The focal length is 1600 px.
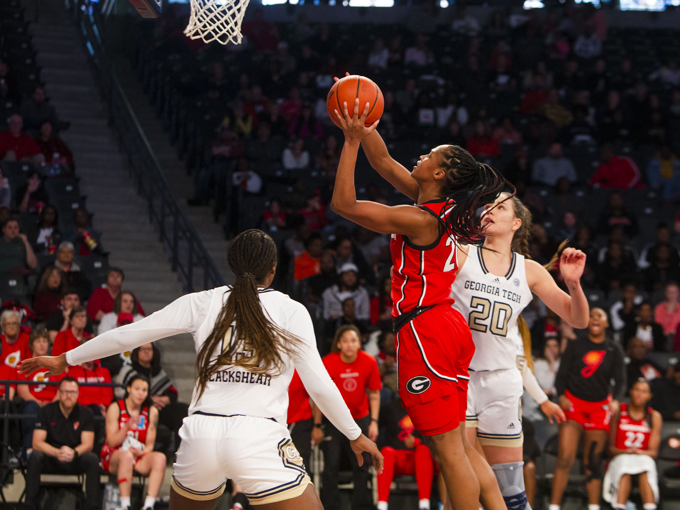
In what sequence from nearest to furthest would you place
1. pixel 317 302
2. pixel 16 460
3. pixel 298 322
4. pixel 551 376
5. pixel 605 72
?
pixel 298 322, pixel 16 460, pixel 551 376, pixel 317 302, pixel 605 72

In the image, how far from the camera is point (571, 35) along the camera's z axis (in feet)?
106

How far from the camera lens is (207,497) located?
20.0 feet

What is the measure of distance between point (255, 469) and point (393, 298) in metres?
1.76

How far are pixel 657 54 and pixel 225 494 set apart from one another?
71.9 ft

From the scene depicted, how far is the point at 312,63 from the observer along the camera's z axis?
29.7 meters

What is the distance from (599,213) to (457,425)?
55.7ft

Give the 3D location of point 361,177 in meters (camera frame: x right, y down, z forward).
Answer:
(0.32, -1.18, 24.34)

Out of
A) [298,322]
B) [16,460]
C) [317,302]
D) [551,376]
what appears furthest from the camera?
[317,302]

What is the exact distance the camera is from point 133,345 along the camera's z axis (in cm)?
623

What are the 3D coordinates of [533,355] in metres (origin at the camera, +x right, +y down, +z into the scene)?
(2.09, 1.09, 17.27)

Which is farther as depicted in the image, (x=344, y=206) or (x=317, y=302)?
(x=317, y=302)

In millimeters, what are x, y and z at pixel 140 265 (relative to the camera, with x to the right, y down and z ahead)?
(-2656, 133, 21293)

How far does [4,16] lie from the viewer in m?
29.2

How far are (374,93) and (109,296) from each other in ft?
34.8

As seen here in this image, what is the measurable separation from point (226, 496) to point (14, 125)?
9764 mm

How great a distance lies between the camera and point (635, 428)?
1482 cm

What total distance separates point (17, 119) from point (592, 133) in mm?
10532

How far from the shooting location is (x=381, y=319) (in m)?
17.5

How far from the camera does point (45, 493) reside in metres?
13.3

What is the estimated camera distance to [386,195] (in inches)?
904

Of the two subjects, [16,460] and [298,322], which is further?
[16,460]

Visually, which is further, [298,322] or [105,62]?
[105,62]
